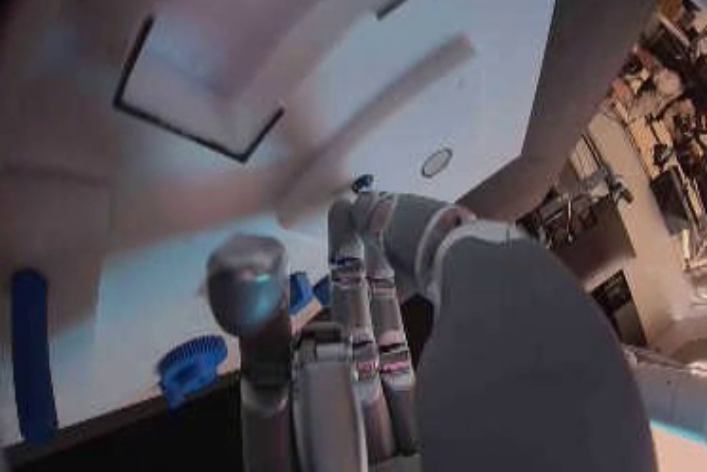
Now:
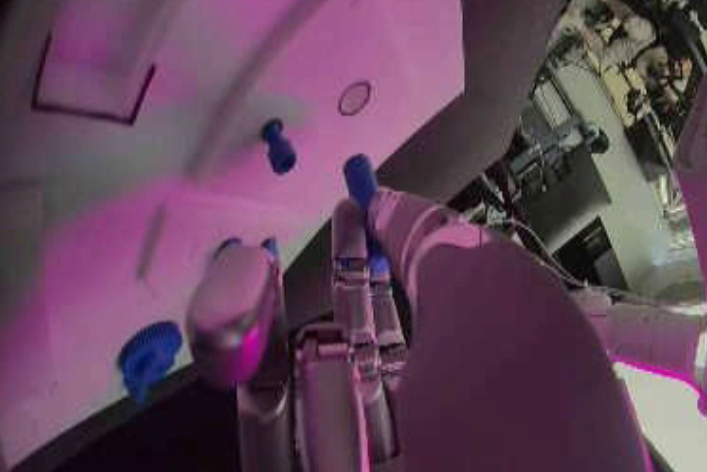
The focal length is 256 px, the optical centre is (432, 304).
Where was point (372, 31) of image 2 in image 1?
[465, 105]
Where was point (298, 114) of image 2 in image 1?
[388, 173]
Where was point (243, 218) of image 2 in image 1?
[312, 256]
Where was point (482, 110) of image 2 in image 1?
[530, 171]
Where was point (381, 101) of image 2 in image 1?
[456, 165]
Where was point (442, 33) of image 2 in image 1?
[517, 109]
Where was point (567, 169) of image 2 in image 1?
[593, 219]
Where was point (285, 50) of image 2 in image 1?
[394, 115]
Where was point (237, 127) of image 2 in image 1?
[332, 177]
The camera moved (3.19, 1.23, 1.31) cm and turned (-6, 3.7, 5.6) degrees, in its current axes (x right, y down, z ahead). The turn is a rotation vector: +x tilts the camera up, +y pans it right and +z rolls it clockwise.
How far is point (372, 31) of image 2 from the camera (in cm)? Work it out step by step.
Same point in image 1: (465, 105)
Lens distortion: too large to triangulate
Estimated depth ≈ 10.0 cm
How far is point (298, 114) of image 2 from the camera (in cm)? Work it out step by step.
Same point in image 1: (388, 173)
Lens distortion: too large to triangulate
Estimated depth ≈ 11.0 cm
